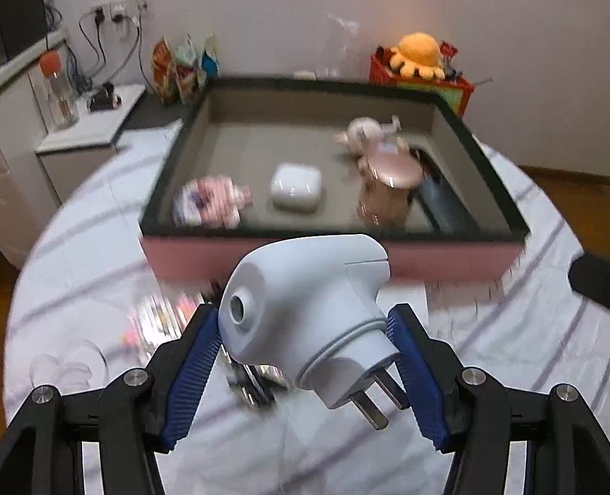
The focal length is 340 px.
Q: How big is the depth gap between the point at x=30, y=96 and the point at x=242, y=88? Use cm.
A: By about 36.7cm.
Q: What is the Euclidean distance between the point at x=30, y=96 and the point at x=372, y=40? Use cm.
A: 118.7cm or so.
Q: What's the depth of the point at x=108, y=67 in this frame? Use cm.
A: I'd say 98.3cm.
